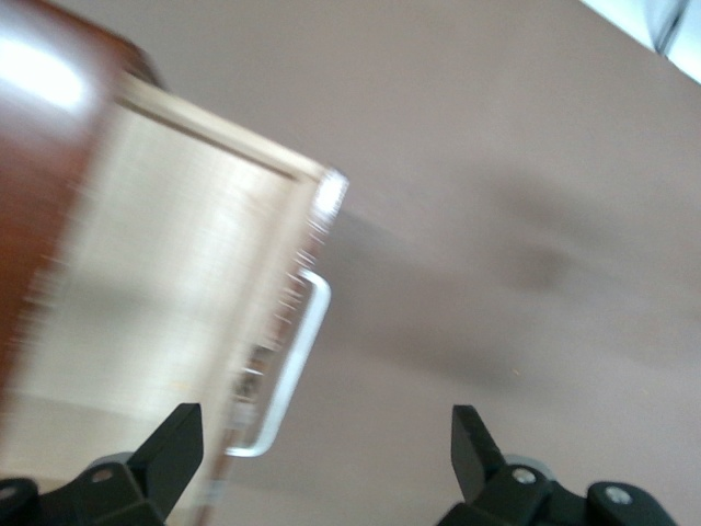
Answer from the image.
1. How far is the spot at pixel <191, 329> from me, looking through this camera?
Looks like 32.5 cm.
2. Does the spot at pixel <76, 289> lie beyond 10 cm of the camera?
Yes
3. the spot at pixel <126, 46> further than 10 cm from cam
Yes
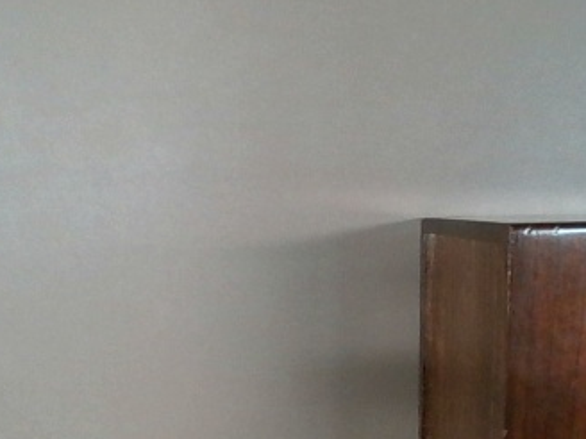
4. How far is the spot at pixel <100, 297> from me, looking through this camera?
Looks like 57.7 cm.
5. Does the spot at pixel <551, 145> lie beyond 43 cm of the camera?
Yes
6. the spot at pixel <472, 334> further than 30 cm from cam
Yes
